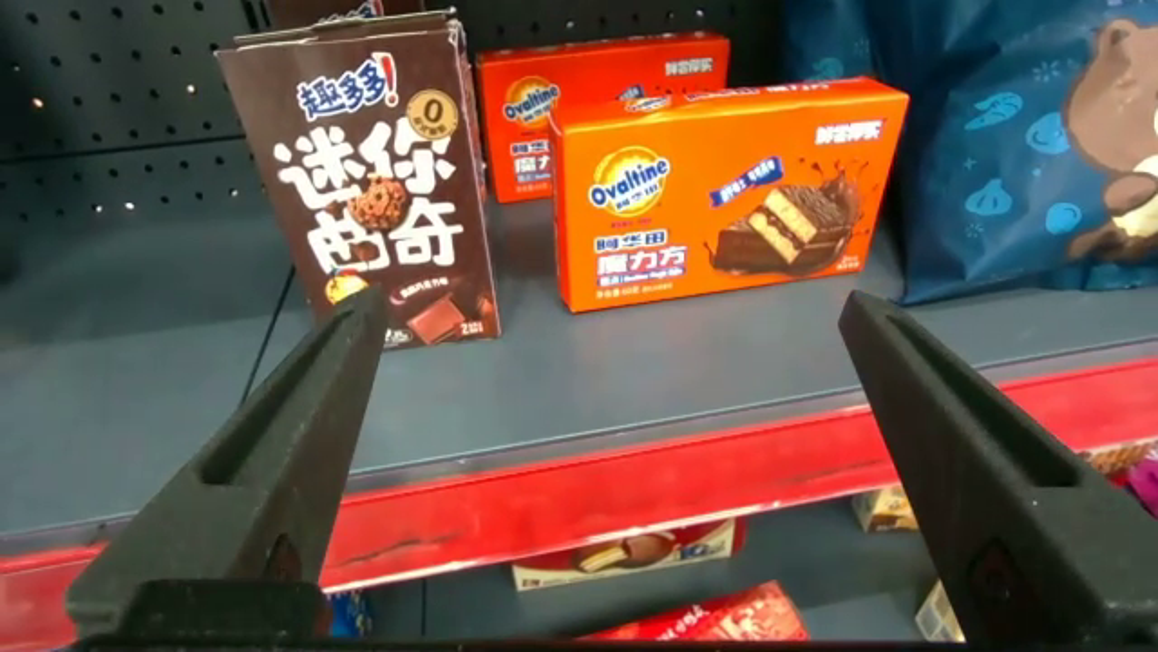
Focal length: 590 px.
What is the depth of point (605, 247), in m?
0.294
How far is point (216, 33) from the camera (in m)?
0.398
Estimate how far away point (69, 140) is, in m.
0.422
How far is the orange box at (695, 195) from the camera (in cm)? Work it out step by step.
True span: about 17.0 cm
Edge pixels: (556, 210), (885, 177)
Span in pixels = sqrt((885 - 556)^2 + (210 - 177)^2) = 331 px
Distance from the camera = focal length * true span / span in pixels = 590 * 17.0 / 331 = 30.3 cm
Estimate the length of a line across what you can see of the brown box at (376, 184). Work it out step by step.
True span: about 8.9 cm
Edge pixels: (273, 201), (480, 169)
Span in pixels = sqrt((480 - 273)^2 + (201 - 169)^2) = 209 px
